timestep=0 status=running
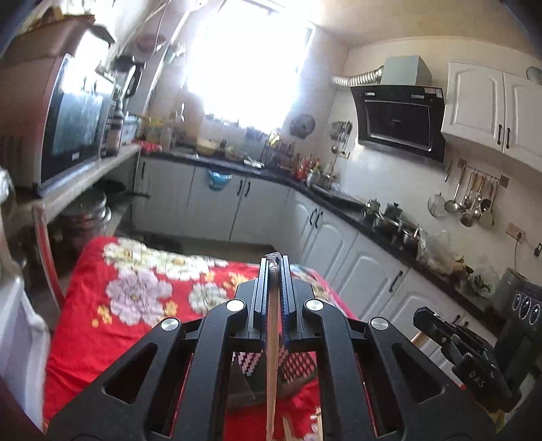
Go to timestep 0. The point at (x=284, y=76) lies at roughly 193 cm from the camera.
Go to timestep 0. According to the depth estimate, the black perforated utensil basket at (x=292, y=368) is 29 cm from the camera.
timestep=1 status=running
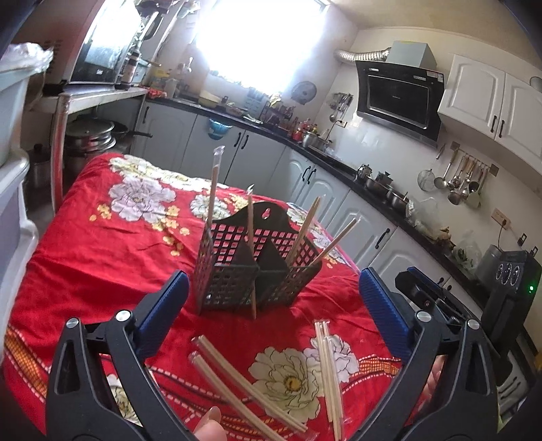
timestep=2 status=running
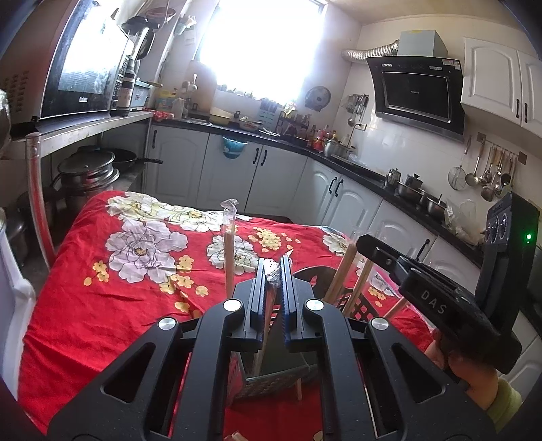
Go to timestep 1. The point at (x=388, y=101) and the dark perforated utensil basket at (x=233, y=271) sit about 185 cm from each other.
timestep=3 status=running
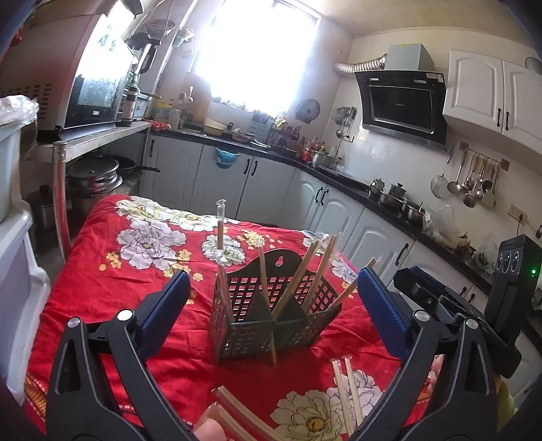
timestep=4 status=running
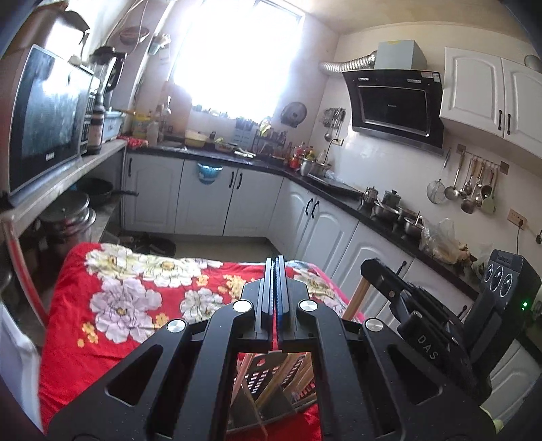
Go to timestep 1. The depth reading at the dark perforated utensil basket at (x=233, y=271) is 25 cm.
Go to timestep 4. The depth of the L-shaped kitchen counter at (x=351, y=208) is 114 cm.
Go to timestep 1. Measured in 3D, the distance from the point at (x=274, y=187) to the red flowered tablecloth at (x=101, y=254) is 168 cm.
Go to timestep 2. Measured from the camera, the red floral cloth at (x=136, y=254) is 32 cm away.
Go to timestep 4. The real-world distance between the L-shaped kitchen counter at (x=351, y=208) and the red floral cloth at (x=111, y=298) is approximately 116 cm.
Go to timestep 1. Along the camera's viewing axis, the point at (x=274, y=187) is 187 cm out.
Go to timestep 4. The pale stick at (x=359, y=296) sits 17 cm from the camera.
